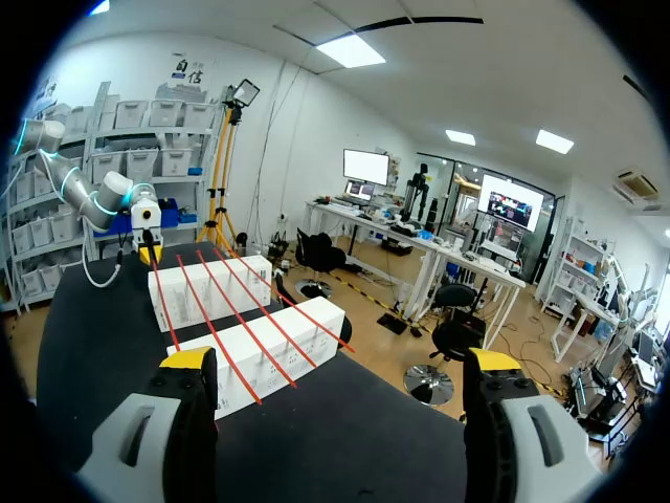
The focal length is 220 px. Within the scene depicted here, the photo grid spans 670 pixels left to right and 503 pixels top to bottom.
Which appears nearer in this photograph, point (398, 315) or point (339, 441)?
point (339, 441)

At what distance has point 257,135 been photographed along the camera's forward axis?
225.6 cm

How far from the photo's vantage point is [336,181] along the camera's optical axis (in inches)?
142.63

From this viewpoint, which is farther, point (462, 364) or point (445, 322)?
point (462, 364)

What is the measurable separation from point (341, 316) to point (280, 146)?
2.81 meters

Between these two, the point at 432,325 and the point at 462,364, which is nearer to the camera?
the point at 462,364

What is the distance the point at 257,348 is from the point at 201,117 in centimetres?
187.7

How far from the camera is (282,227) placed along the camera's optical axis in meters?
3.11

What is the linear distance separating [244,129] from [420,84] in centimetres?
238.6

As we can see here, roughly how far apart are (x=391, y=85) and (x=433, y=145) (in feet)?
9.98

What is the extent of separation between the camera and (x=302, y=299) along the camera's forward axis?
2.01 metres

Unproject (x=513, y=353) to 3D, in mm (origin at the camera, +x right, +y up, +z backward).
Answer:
(1743, -978, -1554)

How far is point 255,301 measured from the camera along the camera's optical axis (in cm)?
33.5

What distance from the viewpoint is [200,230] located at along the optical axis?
1.94 metres

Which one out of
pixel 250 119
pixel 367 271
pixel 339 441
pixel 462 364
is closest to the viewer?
pixel 339 441

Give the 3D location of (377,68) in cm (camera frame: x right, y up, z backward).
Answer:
(47.7, 243.3, -206.4)

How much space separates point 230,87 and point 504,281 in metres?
2.64

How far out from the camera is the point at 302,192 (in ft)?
10.37

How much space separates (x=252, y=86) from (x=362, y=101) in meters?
2.72

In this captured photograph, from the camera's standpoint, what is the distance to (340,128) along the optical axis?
3221mm

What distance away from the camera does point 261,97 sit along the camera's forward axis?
204.2 cm

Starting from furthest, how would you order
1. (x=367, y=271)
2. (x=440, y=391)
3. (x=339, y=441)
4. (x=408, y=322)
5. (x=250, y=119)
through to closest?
(x=367, y=271) > (x=250, y=119) > (x=408, y=322) > (x=440, y=391) > (x=339, y=441)

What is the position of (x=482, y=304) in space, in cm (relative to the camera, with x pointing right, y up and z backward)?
(181.7, -61.4, -237.2)
